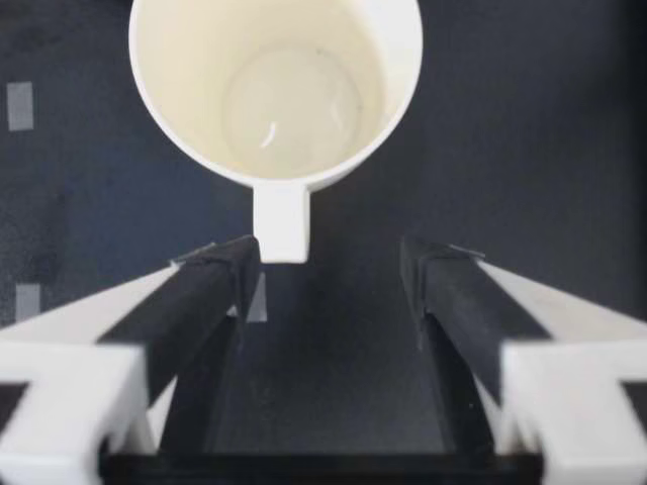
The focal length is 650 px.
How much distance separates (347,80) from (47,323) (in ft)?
0.67

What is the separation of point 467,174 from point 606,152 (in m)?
0.06

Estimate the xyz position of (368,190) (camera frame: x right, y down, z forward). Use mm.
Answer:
(19, -25, 259)

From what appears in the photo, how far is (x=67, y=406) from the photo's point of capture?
0.06m

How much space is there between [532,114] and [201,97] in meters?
0.13

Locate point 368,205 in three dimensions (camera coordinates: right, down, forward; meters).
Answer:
(0.019, -0.018, 0.259)

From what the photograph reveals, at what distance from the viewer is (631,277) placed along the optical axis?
0.26 m

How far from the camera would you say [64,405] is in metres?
0.06

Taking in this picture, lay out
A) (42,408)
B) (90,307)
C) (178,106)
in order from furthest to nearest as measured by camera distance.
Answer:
(178,106)
(90,307)
(42,408)

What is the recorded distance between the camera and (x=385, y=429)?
255mm

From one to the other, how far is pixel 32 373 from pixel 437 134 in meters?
0.22

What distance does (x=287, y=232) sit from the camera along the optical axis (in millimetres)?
191

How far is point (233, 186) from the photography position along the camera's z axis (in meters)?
0.26

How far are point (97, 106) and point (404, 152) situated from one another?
126 mm

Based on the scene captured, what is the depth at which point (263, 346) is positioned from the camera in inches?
10.09

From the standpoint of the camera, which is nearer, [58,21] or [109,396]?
[109,396]

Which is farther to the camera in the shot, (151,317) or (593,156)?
(593,156)

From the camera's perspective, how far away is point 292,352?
25.6 cm

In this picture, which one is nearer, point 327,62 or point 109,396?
point 109,396

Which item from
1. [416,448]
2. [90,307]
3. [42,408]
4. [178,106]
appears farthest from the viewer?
[416,448]

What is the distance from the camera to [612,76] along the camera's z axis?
26.2cm

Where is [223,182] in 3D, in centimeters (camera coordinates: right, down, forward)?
(-3.9, -2.8, 25.9)

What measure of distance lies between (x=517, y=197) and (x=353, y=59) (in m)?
0.09
